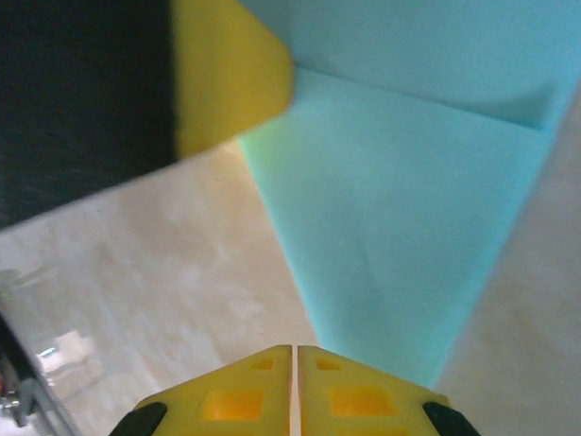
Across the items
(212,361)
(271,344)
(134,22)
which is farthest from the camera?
(212,361)

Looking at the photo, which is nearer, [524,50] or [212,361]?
[524,50]

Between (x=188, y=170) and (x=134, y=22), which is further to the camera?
(x=188, y=170)

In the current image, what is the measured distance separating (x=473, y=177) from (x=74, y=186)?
0.076 metres

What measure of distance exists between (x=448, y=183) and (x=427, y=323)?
34 mm

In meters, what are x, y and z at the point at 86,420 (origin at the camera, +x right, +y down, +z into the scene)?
(-0.134, 0.133, 0.241)

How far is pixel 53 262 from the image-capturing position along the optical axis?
227 mm

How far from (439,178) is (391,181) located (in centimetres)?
1.1

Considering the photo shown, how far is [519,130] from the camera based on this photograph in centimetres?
6.9

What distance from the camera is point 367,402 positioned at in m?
0.070

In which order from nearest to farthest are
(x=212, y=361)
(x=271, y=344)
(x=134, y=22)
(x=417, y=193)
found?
(x=134, y=22) < (x=417, y=193) < (x=271, y=344) < (x=212, y=361)

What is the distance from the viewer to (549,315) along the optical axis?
0.234 ft

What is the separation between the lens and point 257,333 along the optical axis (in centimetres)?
12.4

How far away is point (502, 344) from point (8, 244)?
32.3 centimetres

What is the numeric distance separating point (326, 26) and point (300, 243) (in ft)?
0.184

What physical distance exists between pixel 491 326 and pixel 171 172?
11.3cm

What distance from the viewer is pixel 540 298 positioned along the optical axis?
7.2cm

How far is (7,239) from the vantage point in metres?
0.277

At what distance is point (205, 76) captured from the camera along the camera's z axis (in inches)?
2.76

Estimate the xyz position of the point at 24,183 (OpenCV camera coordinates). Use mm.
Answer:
(-43, -5, 60)

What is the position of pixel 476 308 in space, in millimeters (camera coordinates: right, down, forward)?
(40, 20, 79)

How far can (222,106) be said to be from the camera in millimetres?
75
